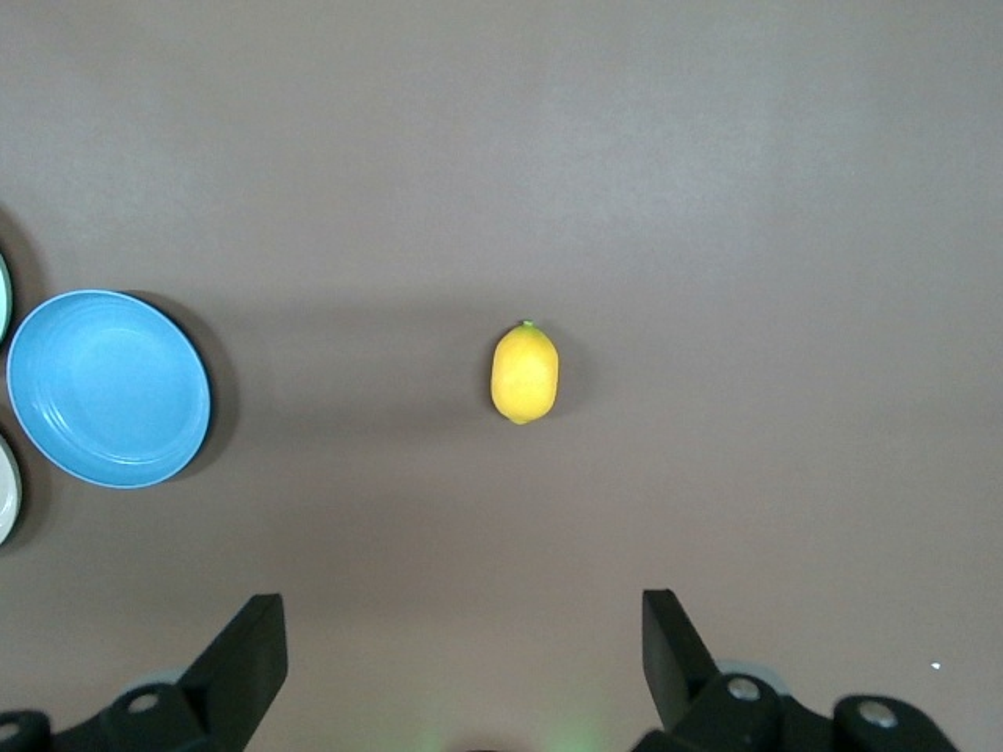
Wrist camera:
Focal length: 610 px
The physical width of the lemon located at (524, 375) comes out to 6 cm.
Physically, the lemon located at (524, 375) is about 9 cm in length.
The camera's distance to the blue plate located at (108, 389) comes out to 60 cm.
